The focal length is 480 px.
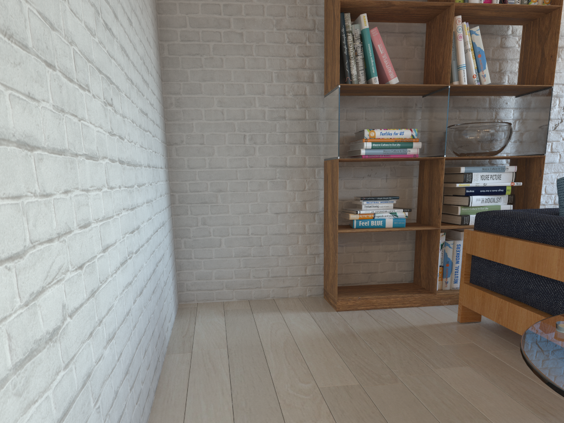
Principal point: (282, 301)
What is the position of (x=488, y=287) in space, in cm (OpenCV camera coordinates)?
(107, -7, 249)

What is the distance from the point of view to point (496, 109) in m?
3.27

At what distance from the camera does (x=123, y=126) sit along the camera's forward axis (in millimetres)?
1531

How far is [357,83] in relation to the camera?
110 inches

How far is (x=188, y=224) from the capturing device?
10.4 ft

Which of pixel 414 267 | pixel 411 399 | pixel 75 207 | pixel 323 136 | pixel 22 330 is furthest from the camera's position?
pixel 414 267

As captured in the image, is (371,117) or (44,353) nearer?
(44,353)

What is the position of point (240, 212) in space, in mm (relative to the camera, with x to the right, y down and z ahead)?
(-274, -592, 3205)

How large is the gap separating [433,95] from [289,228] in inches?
48.1

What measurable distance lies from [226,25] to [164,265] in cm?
156

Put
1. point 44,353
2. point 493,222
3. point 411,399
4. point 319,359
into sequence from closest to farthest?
point 44,353, point 411,399, point 319,359, point 493,222

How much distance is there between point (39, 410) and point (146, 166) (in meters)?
1.53

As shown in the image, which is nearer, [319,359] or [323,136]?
[319,359]

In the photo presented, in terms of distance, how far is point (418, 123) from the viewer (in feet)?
10.6

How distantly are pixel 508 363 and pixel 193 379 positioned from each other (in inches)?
55.2

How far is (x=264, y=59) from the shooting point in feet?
9.82

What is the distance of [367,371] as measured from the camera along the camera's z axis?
6.90ft

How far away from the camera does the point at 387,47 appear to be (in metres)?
3.08

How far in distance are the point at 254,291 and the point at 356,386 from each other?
1.54 m

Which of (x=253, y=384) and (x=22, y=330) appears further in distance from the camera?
(x=253, y=384)

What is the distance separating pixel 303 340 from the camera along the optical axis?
2.52 metres

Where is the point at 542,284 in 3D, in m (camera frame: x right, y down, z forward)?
(1.12, -0.07, 2.07)

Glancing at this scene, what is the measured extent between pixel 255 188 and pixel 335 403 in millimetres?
1812
